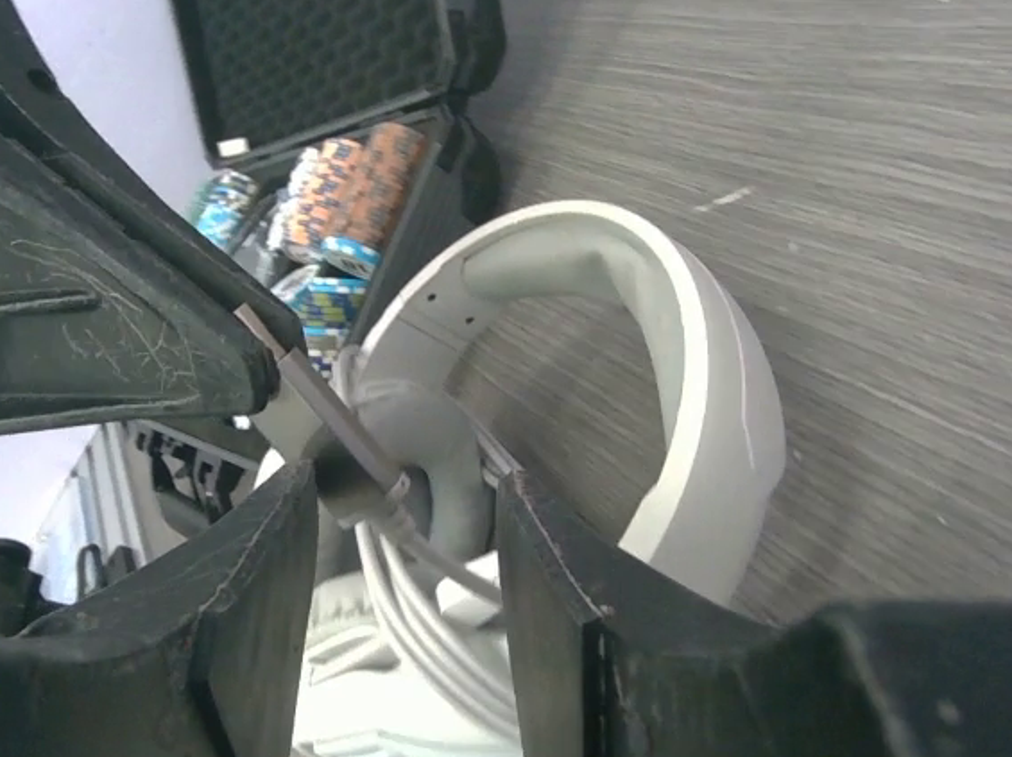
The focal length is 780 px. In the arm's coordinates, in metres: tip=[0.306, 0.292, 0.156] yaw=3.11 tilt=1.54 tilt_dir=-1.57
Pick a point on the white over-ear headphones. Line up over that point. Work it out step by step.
White over-ear headphones: at (414, 732)
Spot straight below the gripper: (742, 660)
Offset right in the picture ~ -0.055 m
Offset up in the picture ~ -0.025 m
Picture right, in the arm's axes = (cos(yaw), sin(yaw)) = (cos(3.11), sin(3.11)) = (-1.000, 0.032)
Picture up, in the arm's axes = (-sin(yaw), cos(yaw)) = (-0.032, -1.000)
Move = offset right * picture right + offset up * picture up = -0.055 * (-1.000, 0.032) + (-0.025) * (-0.032, -1.000) = (0.056, 0.023) m
New position = tip + move = (0.306, 0.292) + (0.056, 0.023) = (0.362, 0.315) m
Distance to move = sqrt(0.056**2 + 0.023**2) = 0.061 m
Lined up before the move (within 0.02 m)? 0.061 >= 0.02, so no
